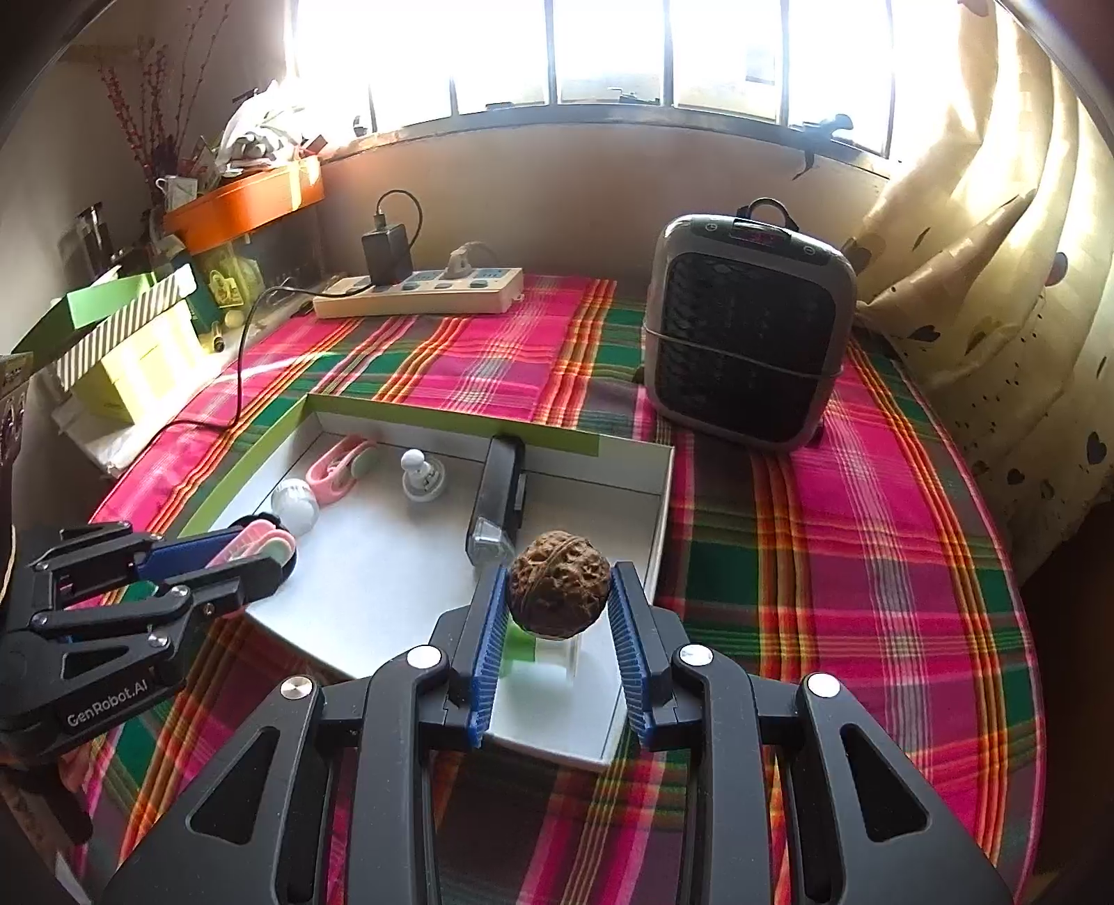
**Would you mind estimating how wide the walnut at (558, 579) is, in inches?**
1.0

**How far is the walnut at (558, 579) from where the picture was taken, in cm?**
10.6

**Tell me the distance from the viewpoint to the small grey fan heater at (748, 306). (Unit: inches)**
7.6

